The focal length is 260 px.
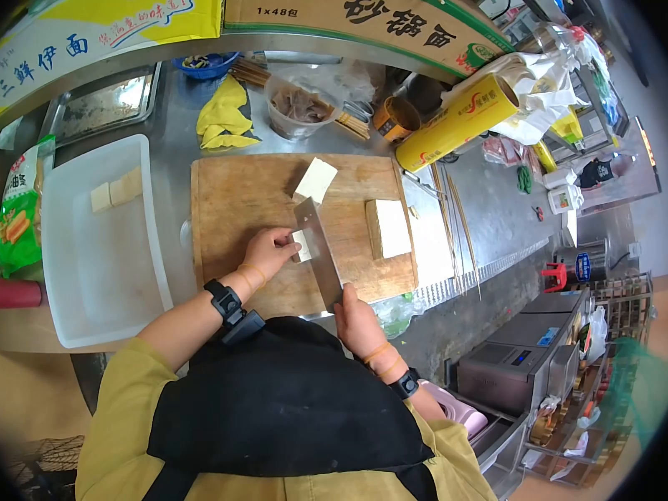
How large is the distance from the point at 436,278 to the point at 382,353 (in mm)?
1538

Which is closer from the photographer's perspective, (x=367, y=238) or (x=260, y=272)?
(x=260, y=272)

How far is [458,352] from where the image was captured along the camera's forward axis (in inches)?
68.46

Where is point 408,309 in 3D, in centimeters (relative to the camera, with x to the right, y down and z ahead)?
(33.3, 26.5, 109.1)

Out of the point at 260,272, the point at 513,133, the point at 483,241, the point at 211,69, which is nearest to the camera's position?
the point at 260,272

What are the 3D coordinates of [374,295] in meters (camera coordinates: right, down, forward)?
(0.089, 0.098, 0.551)

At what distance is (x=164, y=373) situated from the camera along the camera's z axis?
0.217 meters

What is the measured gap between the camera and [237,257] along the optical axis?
0.461 m

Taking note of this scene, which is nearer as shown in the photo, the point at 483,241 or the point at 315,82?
the point at 315,82

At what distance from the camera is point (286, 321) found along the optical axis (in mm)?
452

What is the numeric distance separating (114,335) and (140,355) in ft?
0.882

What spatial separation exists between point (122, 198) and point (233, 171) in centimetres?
25.3

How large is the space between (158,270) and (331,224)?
34.5 cm

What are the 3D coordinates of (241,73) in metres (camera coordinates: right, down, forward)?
(-0.227, -0.454, 0.507)

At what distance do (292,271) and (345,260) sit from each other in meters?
0.115

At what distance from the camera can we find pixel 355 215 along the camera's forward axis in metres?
0.549

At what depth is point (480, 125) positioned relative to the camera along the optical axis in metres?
0.422

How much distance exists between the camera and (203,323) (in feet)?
0.944

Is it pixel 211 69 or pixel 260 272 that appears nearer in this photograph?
pixel 260 272

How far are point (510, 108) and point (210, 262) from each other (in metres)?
0.640

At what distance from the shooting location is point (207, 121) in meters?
0.446

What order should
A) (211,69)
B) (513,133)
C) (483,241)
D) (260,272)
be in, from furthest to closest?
1. (483,241)
2. (513,133)
3. (211,69)
4. (260,272)

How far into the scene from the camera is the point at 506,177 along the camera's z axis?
93.6 cm
